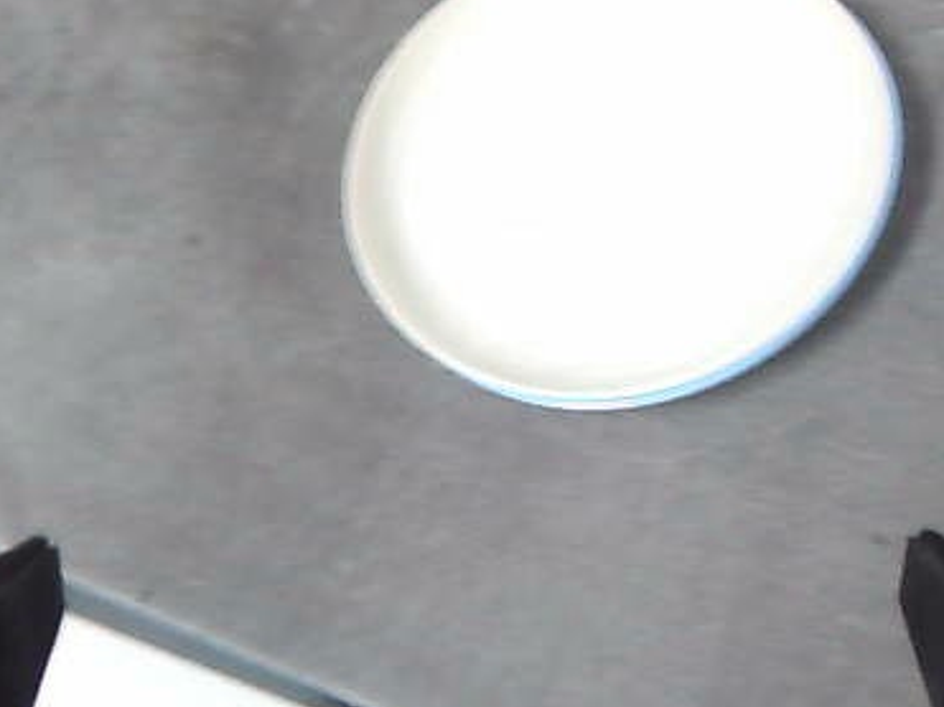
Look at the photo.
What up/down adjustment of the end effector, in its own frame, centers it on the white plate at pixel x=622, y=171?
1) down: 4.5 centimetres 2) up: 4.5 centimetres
1) down: 4.5 centimetres
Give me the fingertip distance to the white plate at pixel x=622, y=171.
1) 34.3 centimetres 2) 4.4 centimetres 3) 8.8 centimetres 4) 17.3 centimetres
1) 34.3 centimetres
